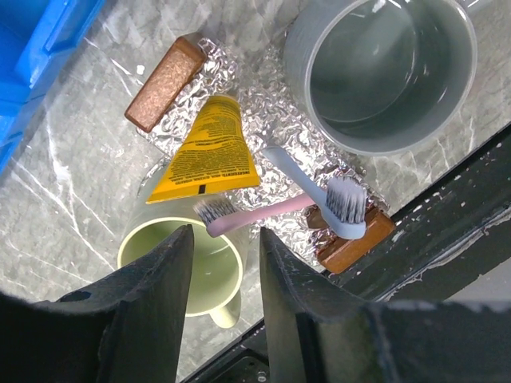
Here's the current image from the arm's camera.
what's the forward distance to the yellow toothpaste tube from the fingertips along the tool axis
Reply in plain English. Depth-wise, along the approach, the yellow toothpaste tube lies in front of the fingers by 2.2 cm.
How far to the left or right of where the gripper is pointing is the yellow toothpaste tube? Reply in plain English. Laterally, the yellow toothpaste tube lies away from the gripper tips by 0.6 cm to the left.
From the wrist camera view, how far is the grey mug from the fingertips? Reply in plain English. The distance from the fingertips to the grey mug is 19.2 cm.
